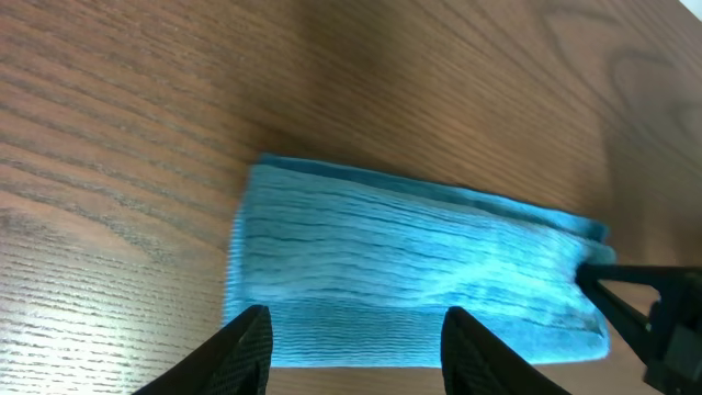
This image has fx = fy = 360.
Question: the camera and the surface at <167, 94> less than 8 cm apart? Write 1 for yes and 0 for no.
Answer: 0

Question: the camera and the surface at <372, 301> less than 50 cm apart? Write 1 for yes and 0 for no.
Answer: 1

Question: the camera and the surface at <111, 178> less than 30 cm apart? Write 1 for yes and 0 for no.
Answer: 1

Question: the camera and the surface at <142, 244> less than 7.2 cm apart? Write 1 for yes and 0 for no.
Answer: 0

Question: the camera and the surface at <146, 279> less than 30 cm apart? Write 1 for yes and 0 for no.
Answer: 1

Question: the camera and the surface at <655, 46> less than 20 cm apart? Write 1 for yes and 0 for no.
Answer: 0

